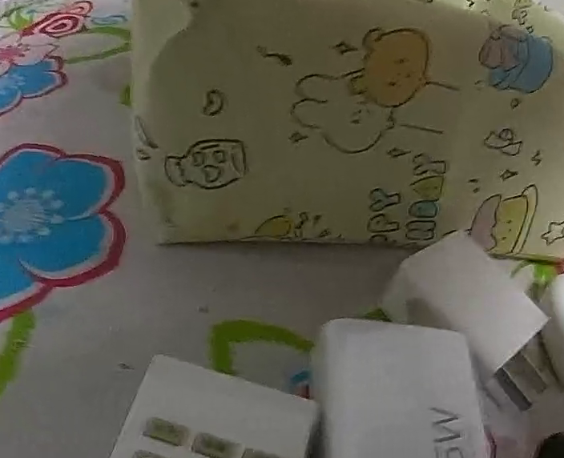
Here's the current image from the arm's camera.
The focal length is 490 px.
So is the surface at (x=181, y=179) further from the camera than 60 millimetres, would you say?
Yep.
So is the surface at (x=338, y=191) further from the camera than 300 millimetres, would you say?
Nope.
So is the surface at (x=379, y=443) further from the camera than 200 millimetres, would you say?
Nope.
So is the surface at (x=424, y=331) further from the camera than 60 millimetres, would you say?
Yep.
So is the surface at (x=59, y=64) further from the camera than 120 millimetres, would you say?
Yep.
So is the surface at (x=46, y=78) further from the camera than 200 millimetres, would you say?
Yep.
Checking: how far is the surface at (x=338, y=191) from the surface at (x=379, y=443)?
About 81 millimetres, straight-line.
